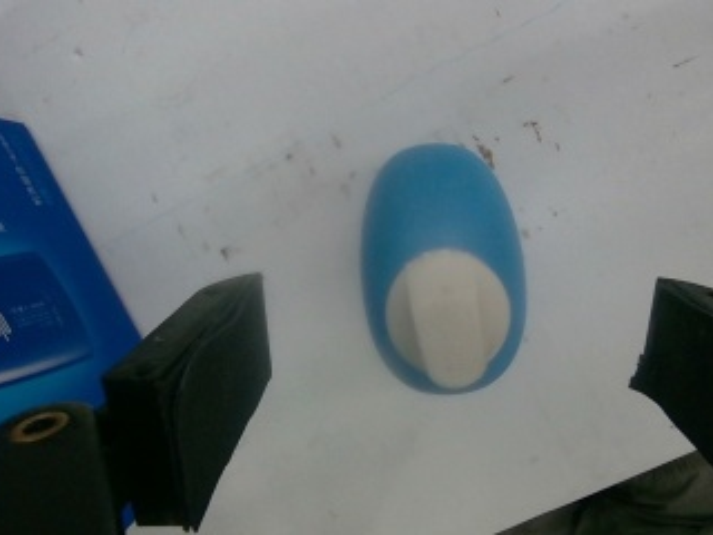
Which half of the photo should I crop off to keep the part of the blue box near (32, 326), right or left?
Right
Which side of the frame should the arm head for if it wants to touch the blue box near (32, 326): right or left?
Left
